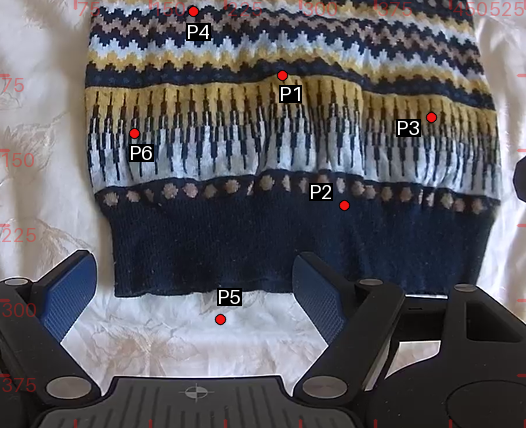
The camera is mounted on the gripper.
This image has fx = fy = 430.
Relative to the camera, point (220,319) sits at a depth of 315 millimeters.
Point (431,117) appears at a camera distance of 355 millimeters.
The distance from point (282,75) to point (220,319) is 203 millimeters.
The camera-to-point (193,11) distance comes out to 357 millimeters.
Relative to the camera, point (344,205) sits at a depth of 337 millimeters.
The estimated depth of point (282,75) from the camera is 349 millimeters.
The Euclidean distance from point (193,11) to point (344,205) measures 216 millimeters.
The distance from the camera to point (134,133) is 324 millimeters.
